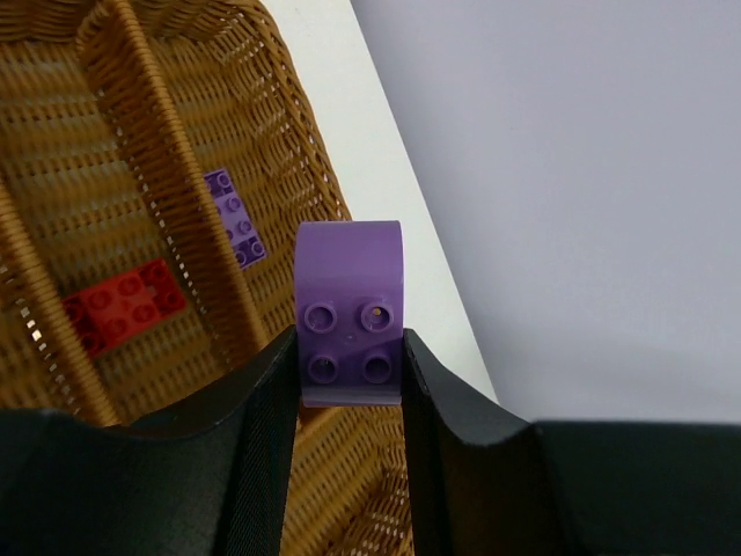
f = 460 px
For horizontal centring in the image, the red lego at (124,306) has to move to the right.
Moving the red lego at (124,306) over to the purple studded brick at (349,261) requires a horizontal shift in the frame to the right.
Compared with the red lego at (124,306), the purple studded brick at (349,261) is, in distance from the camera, closer.
